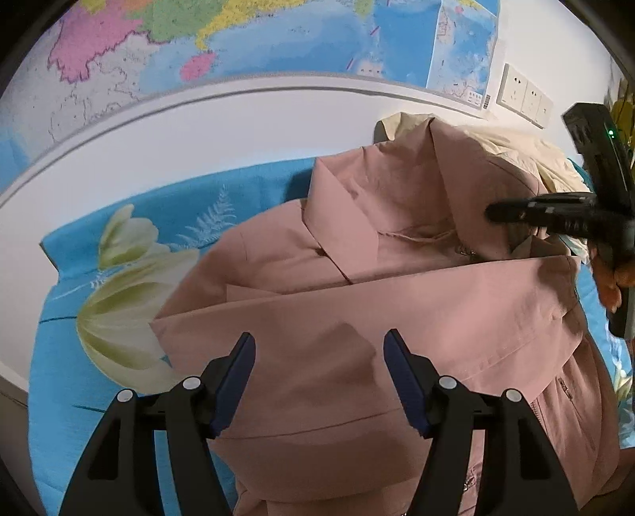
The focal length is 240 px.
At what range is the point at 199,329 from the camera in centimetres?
14.2

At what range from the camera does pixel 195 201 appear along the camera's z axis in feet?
0.843

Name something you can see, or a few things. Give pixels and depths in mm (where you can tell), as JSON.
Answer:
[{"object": "blue sheet", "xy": [79, 397]}, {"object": "pink jacket", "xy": [357, 318], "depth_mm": 137}, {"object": "collar", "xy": [341, 234], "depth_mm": 222}]

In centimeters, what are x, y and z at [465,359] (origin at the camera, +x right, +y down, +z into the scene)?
(9.3, 5.5, 12.7)

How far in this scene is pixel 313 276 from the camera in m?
0.205

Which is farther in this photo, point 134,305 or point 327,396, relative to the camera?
point 134,305

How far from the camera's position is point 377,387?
11.7 cm

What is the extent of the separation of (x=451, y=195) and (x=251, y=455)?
279 mm

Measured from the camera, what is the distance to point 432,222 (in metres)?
0.247

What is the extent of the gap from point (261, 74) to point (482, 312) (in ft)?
0.957

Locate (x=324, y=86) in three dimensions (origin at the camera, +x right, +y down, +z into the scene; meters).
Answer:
(0.007, -0.208, 0.215)

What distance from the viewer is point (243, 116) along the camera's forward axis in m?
0.216

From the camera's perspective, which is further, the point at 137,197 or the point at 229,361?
the point at 137,197

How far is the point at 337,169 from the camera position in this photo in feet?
0.790

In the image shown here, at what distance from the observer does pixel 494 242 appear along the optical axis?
20.5 cm

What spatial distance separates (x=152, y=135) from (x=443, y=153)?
310 mm

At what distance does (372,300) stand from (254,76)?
9.57 inches

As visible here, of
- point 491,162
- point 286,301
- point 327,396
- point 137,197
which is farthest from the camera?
point 137,197
